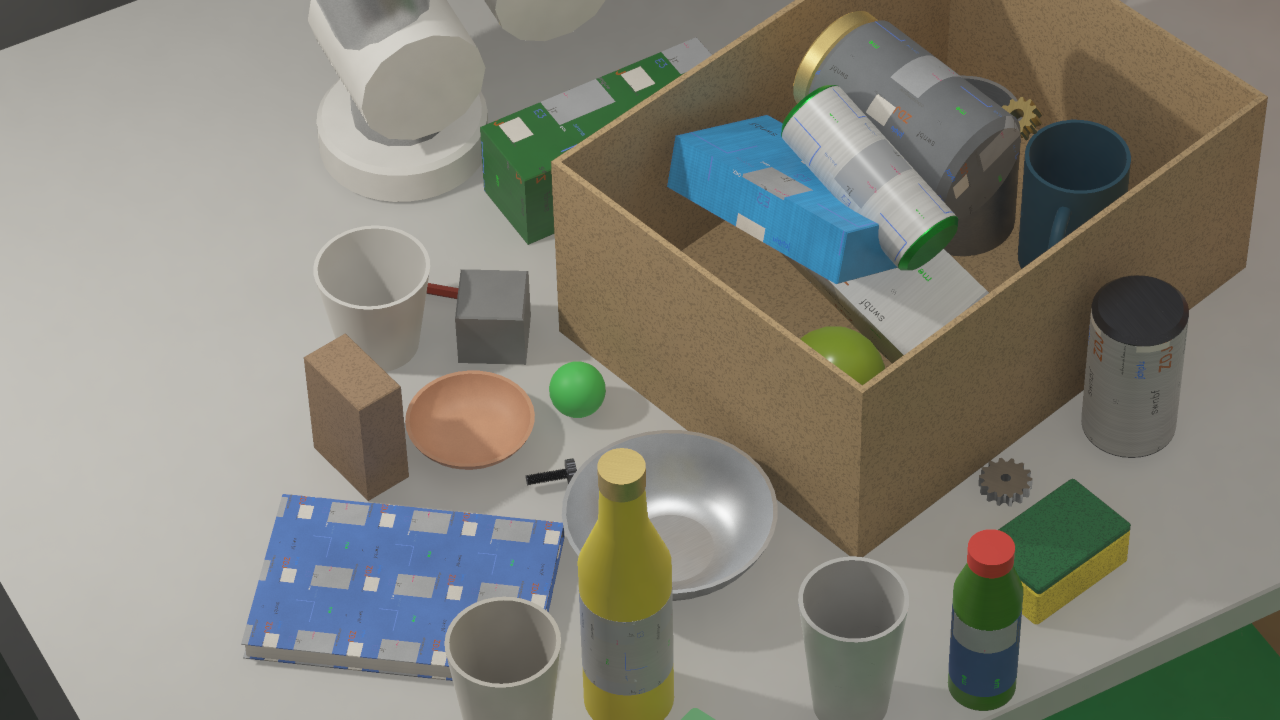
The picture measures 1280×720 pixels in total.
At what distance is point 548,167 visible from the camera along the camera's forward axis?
2.961 m

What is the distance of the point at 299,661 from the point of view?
273.9 centimetres

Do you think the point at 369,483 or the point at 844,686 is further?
the point at 369,483

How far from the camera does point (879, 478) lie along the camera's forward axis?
9.016ft

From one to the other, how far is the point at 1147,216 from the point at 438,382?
1.664 ft

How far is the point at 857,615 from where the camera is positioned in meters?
2.684

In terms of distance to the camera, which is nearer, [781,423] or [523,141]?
[781,423]

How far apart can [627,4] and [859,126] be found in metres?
0.422

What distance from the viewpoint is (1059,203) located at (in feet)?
9.484

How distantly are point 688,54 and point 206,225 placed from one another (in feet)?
1.239

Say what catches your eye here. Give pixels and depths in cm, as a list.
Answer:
- box [356, 416]: 277.5 cm
- bowl [470, 419]: 288.1 cm

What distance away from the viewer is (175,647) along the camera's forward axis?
108.31 inches

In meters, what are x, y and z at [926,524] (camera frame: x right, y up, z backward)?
(0.196, -0.113, -2.813)

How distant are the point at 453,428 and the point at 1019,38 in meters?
0.522

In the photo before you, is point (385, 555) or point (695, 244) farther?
point (695, 244)

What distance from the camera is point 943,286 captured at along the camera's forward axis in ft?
9.300

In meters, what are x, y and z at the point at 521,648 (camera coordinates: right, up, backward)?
(-0.077, -0.187, -2.662)

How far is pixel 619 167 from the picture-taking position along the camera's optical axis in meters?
2.873
